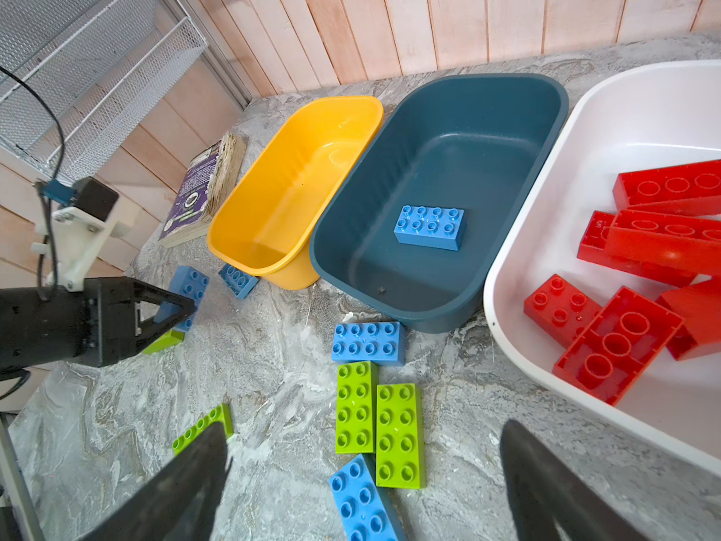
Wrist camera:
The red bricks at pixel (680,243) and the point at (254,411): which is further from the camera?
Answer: point at (254,411)
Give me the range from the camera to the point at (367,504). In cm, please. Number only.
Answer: 20.7
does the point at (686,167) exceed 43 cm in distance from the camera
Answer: no
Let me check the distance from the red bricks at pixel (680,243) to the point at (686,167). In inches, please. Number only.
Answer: 3.6
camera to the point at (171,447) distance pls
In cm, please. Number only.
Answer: 32.4
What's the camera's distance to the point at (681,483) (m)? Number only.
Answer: 0.169
